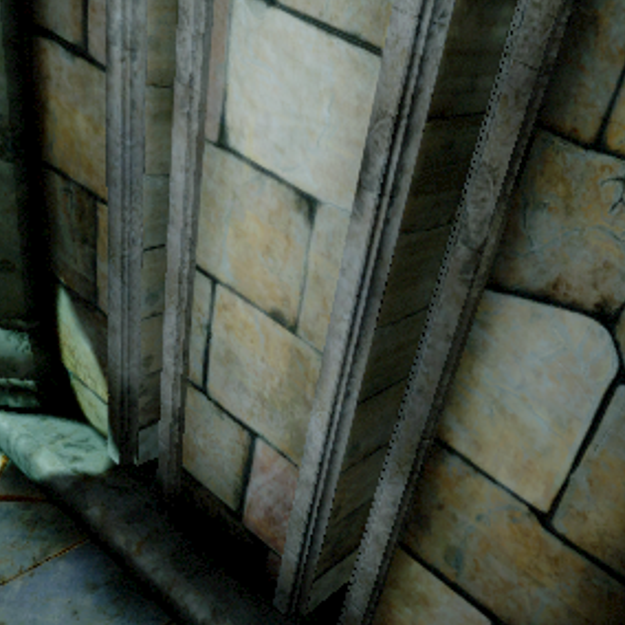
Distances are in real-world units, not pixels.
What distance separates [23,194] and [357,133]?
5.30 feet

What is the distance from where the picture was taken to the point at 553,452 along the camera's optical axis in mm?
1547

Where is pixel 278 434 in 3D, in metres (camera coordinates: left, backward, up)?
(0.09, -2.29, -0.40)

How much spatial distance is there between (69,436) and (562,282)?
235 cm

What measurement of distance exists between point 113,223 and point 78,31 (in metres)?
0.56

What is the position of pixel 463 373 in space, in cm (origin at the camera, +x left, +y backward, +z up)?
(-37, -168, -15)

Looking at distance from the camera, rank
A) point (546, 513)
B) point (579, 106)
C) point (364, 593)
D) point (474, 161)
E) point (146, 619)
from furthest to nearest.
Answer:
1. point (146, 619)
2. point (364, 593)
3. point (546, 513)
4. point (474, 161)
5. point (579, 106)

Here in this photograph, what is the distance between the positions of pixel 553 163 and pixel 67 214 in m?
1.94

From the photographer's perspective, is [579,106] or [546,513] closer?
[579,106]

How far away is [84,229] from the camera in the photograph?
2.75 m

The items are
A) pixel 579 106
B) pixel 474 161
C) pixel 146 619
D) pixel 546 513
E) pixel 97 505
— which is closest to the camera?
pixel 579 106

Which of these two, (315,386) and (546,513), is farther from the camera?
(315,386)

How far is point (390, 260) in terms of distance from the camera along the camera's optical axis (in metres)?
1.75

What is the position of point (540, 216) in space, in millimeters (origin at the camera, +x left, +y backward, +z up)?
(-477, -1422, 199)

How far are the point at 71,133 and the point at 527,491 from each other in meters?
1.90

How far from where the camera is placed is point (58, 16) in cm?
246

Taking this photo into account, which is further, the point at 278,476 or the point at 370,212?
the point at 278,476

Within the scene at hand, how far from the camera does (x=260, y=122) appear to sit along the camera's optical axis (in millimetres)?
1948

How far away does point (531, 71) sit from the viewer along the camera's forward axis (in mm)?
1310

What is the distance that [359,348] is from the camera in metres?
1.91

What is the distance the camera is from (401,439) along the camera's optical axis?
6.00 ft

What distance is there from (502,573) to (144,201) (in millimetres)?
1593

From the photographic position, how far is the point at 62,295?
3020 mm
